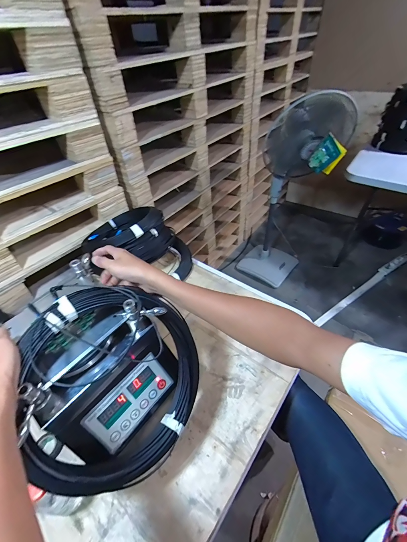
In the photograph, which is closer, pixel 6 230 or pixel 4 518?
pixel 4 518

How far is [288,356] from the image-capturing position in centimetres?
34.5

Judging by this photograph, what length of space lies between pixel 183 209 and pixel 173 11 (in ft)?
2.502

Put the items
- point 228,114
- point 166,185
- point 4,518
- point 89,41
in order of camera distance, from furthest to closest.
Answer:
point 228,114, point 166,185, point 89,41, point 4,518

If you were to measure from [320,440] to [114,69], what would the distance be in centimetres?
119.8

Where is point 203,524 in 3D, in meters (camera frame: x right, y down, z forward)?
(0.000, 0.449, 0.435)

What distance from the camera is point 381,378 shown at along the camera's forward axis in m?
0.251

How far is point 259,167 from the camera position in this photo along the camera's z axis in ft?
5.883

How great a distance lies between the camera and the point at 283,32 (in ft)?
4.709

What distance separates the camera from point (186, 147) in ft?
4.029

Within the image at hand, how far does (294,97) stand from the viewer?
1694 mm

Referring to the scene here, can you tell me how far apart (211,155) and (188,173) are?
321 mm

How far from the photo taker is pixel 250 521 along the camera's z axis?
38.14 inches

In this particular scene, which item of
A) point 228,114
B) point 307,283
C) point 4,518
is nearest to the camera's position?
point 4,518

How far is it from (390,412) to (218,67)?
174.4 cm

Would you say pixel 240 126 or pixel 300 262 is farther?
pixel 300 262

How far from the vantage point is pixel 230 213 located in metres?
1.842

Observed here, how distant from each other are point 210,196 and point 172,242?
684 millimetres

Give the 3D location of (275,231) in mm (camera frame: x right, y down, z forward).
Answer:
(554, -303, 1903)

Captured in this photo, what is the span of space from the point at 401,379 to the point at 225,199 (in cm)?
163.6

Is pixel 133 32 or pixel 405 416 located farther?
pixel 133 32

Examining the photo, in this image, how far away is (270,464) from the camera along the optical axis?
110.1cm

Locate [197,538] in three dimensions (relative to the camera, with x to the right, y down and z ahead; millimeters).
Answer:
(-10, 460, 422)
